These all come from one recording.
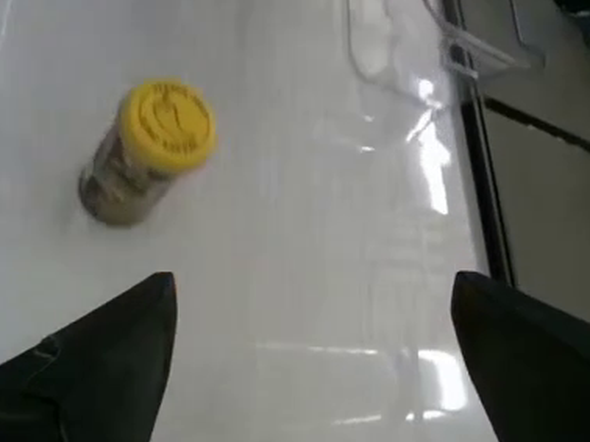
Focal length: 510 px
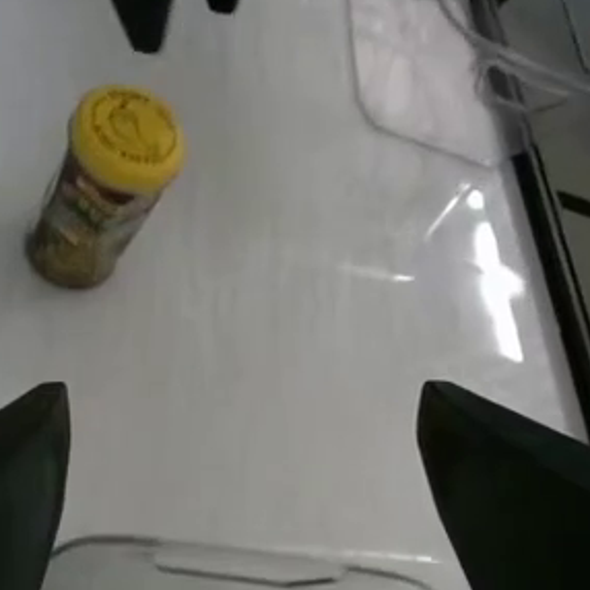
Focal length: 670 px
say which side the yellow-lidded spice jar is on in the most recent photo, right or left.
left
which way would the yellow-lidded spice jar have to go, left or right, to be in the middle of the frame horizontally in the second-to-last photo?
right
